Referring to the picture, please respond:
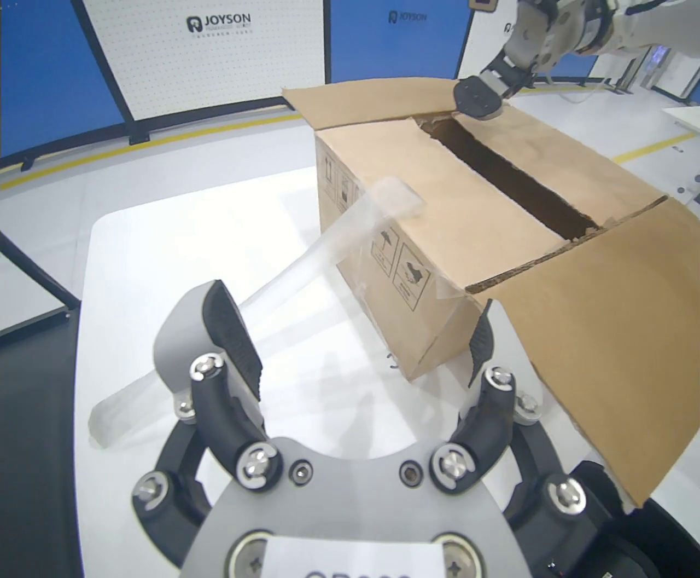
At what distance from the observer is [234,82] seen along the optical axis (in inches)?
71.65

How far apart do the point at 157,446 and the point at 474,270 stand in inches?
12.34

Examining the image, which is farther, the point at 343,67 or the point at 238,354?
the point at 343,67

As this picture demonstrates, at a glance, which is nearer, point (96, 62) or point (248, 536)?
point (248, 536)

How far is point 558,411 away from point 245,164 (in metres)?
1.910

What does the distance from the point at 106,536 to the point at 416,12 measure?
10.171 feet

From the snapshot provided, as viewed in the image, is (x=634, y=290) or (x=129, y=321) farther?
(x=129, y=321)

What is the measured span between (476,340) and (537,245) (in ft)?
0.391

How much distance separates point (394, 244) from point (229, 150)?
199.5 cm

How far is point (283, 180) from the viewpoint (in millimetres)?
487

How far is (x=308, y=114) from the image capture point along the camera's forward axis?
0.286 m

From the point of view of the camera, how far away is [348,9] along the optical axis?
1.788 meters

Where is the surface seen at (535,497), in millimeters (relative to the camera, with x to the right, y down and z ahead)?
(46, 54, 63)

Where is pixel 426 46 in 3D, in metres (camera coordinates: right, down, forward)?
(0.622, -2.162, 2.207)

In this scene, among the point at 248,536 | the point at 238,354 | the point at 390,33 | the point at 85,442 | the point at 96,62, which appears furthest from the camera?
the point at 390,33

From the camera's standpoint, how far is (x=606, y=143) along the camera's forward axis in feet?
7.617

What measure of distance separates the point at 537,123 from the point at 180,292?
20.31 inches

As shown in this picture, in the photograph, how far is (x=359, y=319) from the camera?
0.325 m

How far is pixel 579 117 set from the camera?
2663 mm

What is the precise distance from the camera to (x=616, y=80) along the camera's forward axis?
342.3 cm

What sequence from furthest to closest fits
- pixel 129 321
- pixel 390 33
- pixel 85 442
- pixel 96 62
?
pixel 390 33 → pixel 96 62 → pixel 129 321 → pixel 85 442

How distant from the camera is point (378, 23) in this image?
1928 millimetres

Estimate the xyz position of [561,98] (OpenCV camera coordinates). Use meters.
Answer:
(2.534, -2.364, 2.987)
